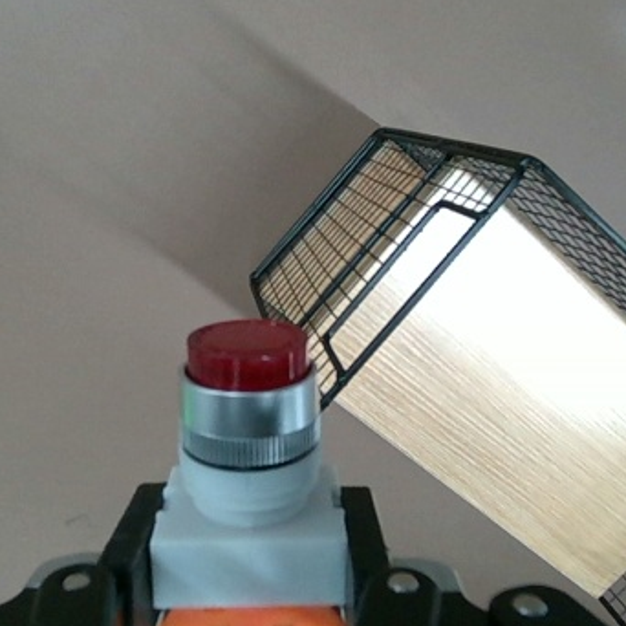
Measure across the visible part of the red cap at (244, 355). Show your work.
True size ≈ 2.2 cm
Opposite edges: (189, 355), (306, 355)
Apparent size = 306 - 189 = 117 px
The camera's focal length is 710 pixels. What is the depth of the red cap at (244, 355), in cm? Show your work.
Depth = focal length × true size / apparent size = 710 × 2.2 / 117 = 13.4 cm
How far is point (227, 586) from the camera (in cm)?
12.9
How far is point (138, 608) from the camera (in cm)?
12.9
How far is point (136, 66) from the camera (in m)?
0.51
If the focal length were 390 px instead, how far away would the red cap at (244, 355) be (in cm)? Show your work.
Depth = focal length × true size / apparent size = 390 × 2.2 / 117 = 7.3 cm
